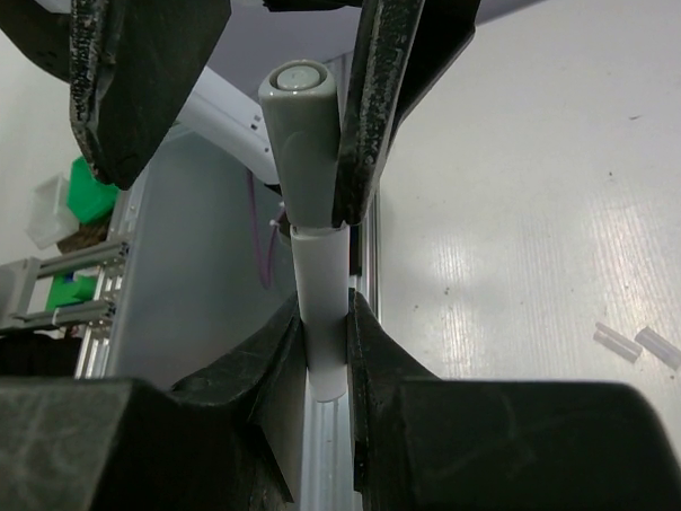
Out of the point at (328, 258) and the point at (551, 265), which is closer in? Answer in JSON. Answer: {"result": "point at (328, 258)"}
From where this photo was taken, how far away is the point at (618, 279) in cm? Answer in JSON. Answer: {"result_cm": 43.6}
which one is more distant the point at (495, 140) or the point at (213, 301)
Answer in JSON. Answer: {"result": "point at (213, 301)"}
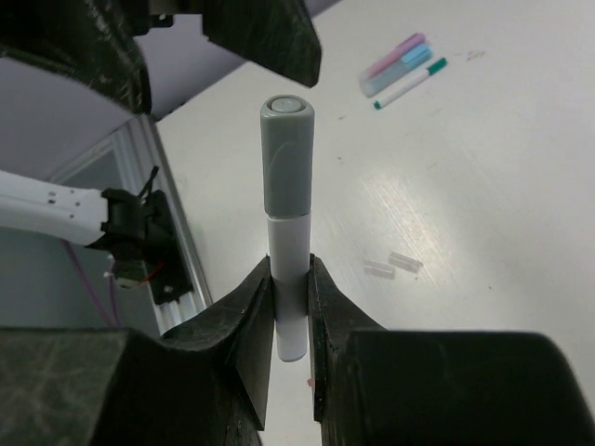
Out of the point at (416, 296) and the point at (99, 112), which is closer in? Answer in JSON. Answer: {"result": "point at (416, 296)"}
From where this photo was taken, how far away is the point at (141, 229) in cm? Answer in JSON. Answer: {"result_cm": 52.0}
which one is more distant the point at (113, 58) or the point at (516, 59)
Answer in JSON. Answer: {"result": "point at (516, 59)"}
